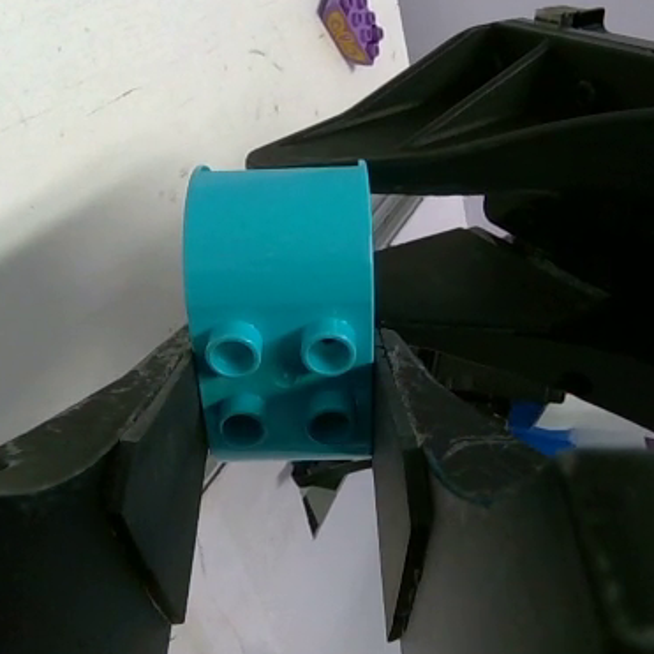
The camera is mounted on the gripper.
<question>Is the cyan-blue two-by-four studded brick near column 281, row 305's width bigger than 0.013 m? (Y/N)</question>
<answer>Y</answer>
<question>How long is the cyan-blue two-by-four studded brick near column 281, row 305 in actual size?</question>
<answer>5.7 cm</answer>
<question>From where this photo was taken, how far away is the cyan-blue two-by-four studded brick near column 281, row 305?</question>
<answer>12.5 cm</answer>
